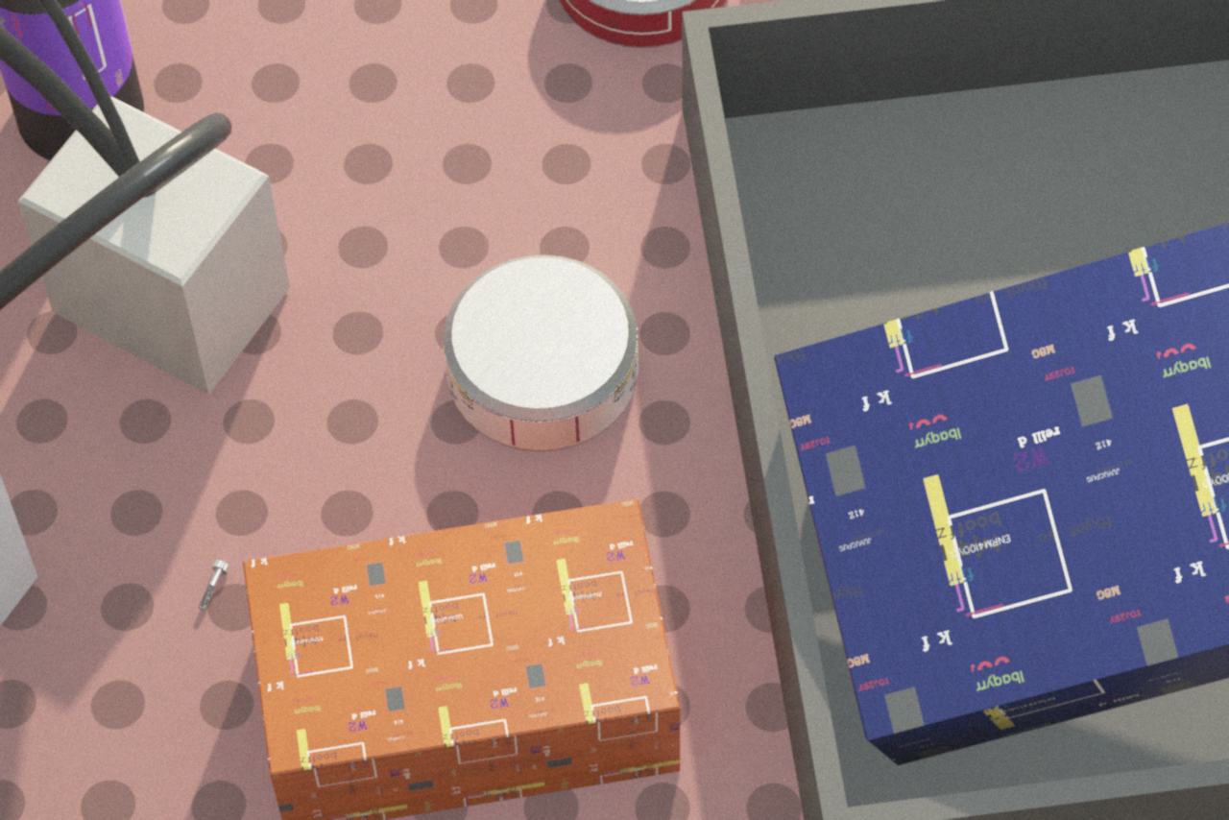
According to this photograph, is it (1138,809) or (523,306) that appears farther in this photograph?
(523,306)

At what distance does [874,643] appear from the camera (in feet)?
4.235

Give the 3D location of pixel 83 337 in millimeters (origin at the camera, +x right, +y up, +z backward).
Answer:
(-239, 33, -1476)

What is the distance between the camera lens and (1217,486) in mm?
1271

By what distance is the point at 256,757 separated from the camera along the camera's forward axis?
4.499 feet

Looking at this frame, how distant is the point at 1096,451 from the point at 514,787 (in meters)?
0.276

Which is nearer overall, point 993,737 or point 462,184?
point 993,737

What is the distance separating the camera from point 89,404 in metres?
1.459

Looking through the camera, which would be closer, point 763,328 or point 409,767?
point 409,767

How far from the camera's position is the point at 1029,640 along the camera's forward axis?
1275 mm

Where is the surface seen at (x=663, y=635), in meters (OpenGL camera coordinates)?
(0.020, -0.091, -1.326)

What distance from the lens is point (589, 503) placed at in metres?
1.429

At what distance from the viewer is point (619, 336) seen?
1.431 m

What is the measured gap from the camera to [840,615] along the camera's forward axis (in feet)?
4.256

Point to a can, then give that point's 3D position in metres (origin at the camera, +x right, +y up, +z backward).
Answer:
(541, 352), at (-0.032, 0.025, -1.427)

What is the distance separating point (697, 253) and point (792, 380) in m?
0.179

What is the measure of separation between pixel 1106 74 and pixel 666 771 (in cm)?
41.0

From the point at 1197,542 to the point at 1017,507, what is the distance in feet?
0.235
